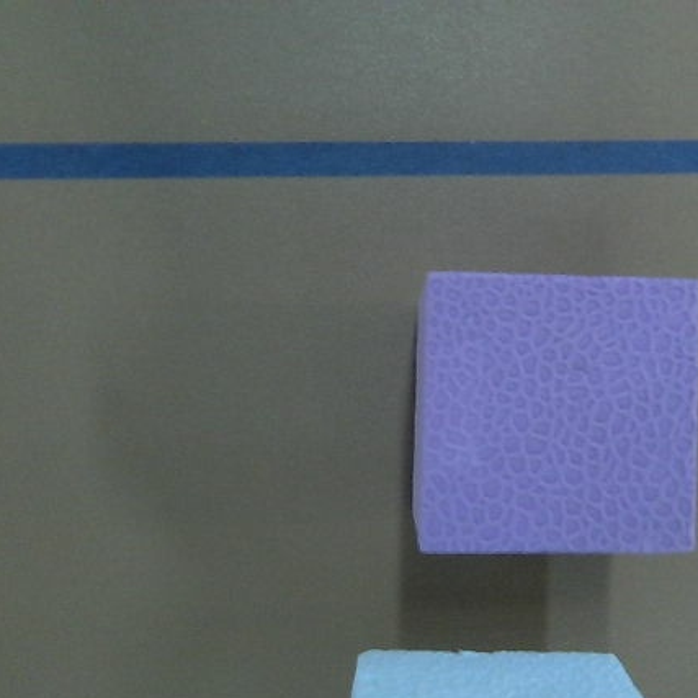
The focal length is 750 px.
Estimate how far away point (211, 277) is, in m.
0.218
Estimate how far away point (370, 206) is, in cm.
22.1
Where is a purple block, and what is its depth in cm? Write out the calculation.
Pixel: (558, 404)
Edge pixels: (417, 411), (697, 418)
Span in pixels = sqrt((697 - 417)^2 + (418 - 411)^2) = 280 px
Actual span ≈ 6.1 cm
Depth = focal length * actual span / span in pixels = 750 * 6.1 / 280 = 16.3 cm
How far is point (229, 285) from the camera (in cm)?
21.8
